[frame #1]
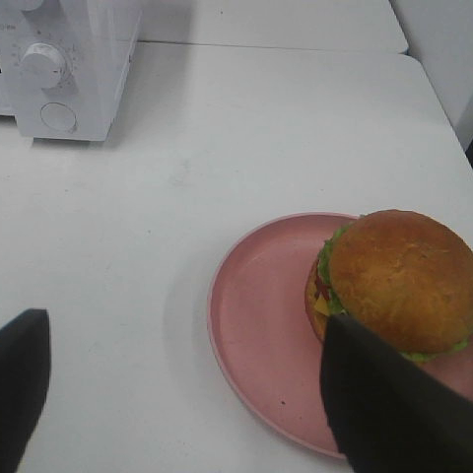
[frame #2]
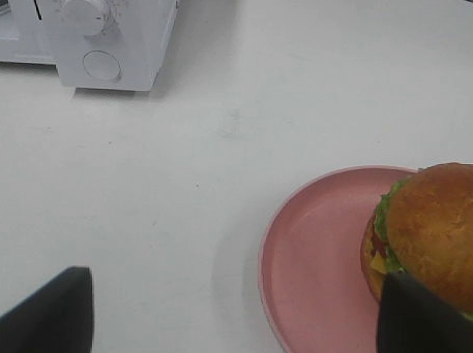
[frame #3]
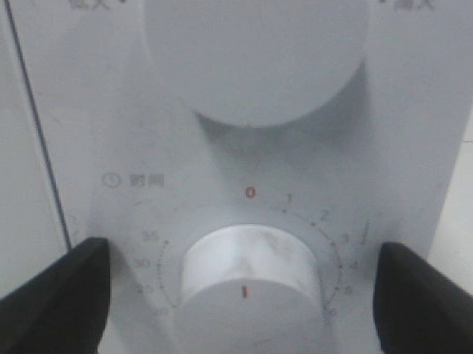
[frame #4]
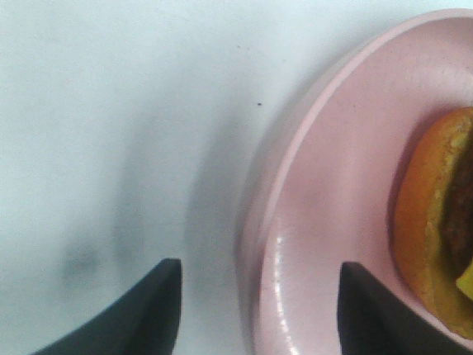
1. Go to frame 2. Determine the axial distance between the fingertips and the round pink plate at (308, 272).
Projected onto the approach axis, the distance from the fingertips to the round pink plate at (308, 272) comes to 24.6 cm.
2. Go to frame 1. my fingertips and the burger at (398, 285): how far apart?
The distance from the fingertips to the burger at (398, 285) is 23.8 cm.
